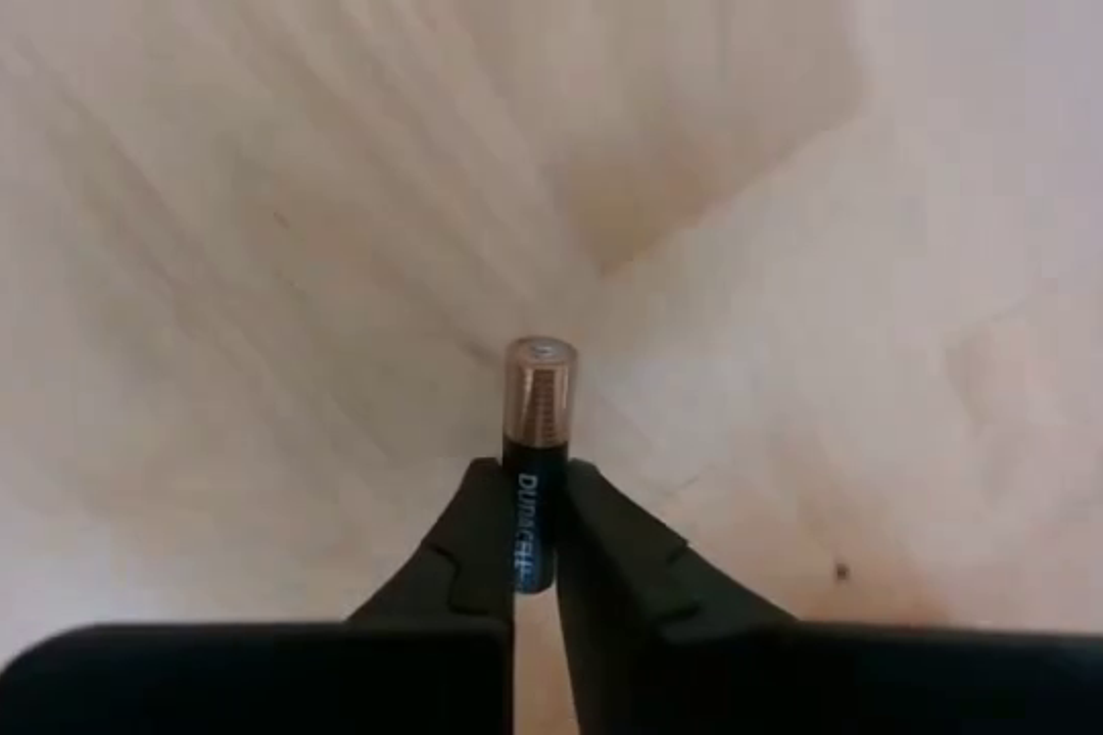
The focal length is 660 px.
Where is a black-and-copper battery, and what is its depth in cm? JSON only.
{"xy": [540, 356], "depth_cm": 9.5}
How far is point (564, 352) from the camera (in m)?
0.10
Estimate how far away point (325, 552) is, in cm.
11.4
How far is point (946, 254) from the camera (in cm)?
10.7
